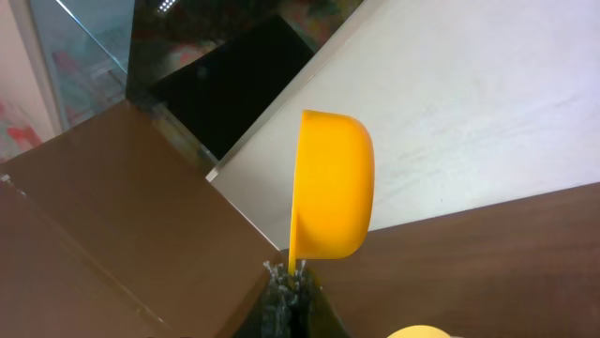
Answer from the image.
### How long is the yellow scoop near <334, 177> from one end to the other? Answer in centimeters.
Around 5.5 centimeters long.

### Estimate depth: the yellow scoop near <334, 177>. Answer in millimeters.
The camera is 104 millimeters from the yellow scoop near <334, 177>.

